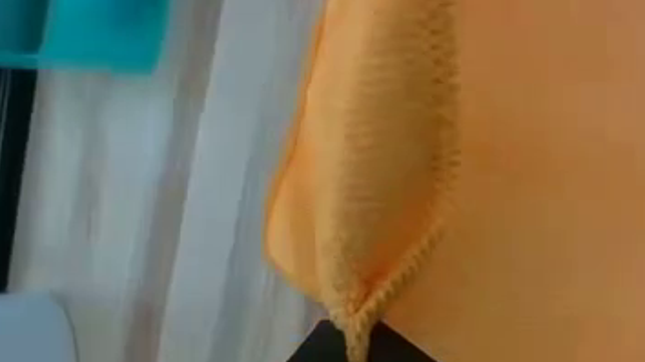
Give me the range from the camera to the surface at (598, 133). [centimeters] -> 17.5
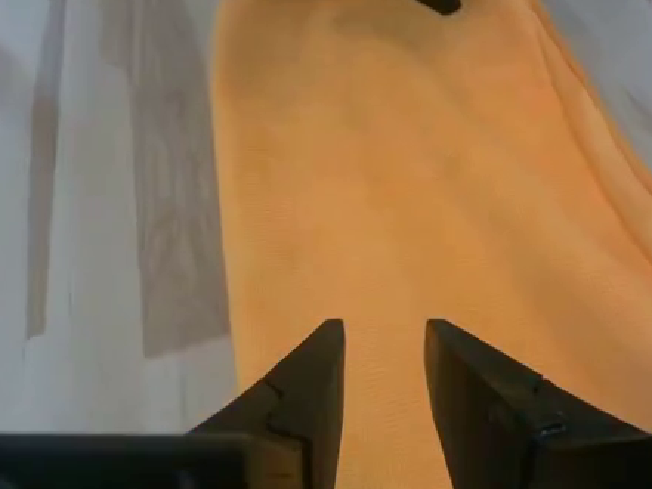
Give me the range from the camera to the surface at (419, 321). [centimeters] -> 19.1
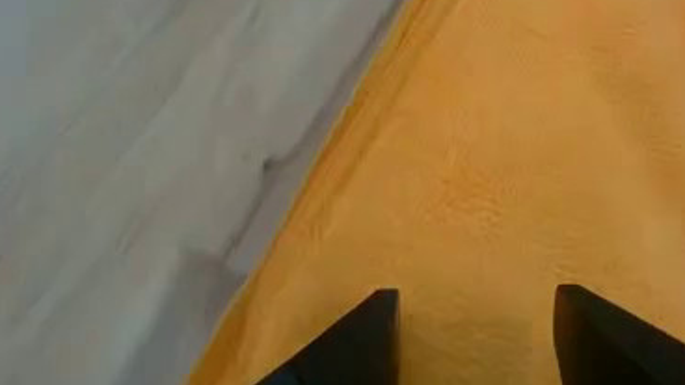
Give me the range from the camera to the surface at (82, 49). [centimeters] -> 15.0
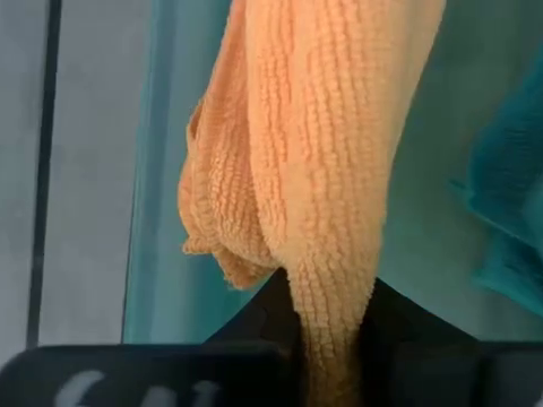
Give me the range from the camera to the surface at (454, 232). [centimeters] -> 13.9
